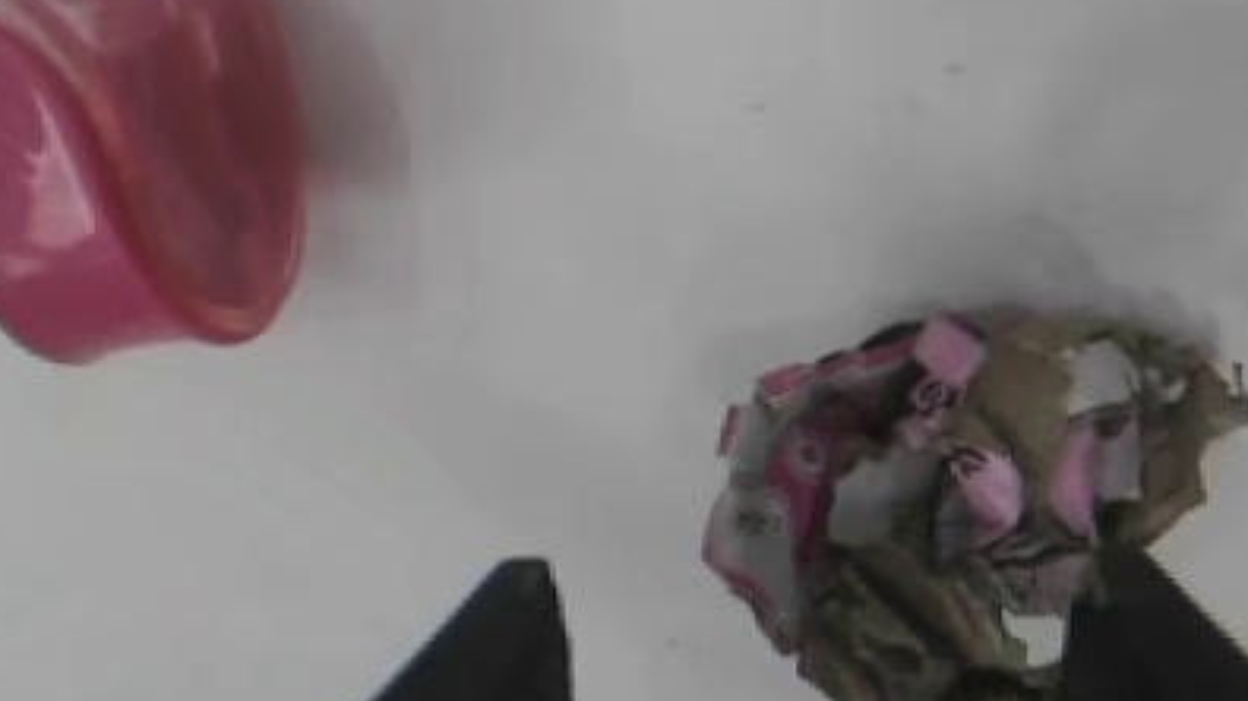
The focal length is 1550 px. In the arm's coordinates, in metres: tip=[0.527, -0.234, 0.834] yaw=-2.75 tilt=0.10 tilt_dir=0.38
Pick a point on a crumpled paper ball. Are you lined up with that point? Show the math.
Crumpled paper ball: at (958, 494)
Going straight down, the gripper lands at: (830, 403)
Error right in the picture ≈ 0.013 m
Error up in the picture ≈ -0.008 m
Picture right, in the arm's axes = (cos(yaw), sin(yaw)) = (cos(-2.75), sin(-2.75)) = (-0.924, -0.382)
Picture up, in the arm's axes = (-sin(yaw), cos(yaw)) = (0.382, -0.924)
Move = error right × picture right + error up × picture up = 0.013 × (-0.924, -0.382) + (-0.008) × (0.382, -0.924) = (-0.015, 0.002) m
Target = tip + move = (0.527, -0.234) + (-0.015, 0.002) = (0.512, -0.232) m
Length of the move = √((-0.015)² + 0.002²) = 0.015 m
Lined up (within 0.02 m)? 0.015 < 0.02, so yes
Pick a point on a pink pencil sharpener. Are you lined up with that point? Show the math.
Pink pencil sharpener: at (99, 159)
Going straight down, the gripper lands at: (830, 403)
Error right in the picture ≈ -0.058 m
Error up in the picture ≈ 0.029 m
Picture right, in the arm's axes = (cos(yaw), sin(yaw)) = (cos(-2.75), sin(-2.75)) = (-0.924, -0.382)
Picture up, in the arm's axes = (-sin(yaw), cos(yaw)) = (0.382, -0.924)
Move = error right × picture right + error up × picture up = -0.058 × (-0.924, -0.382) + 0.029 × (0.382, -0.924) = (0.065, -0.005) m
Target = tip + move = (0.527, -0.234) + (0.065, -0.005) = (0.592, -0.239) m
Length of the move = √(0.065² + (-0.005)²) = 0.065 m
Lined up (within 0.02 m)? 0.065 ≥ 0.02, so no
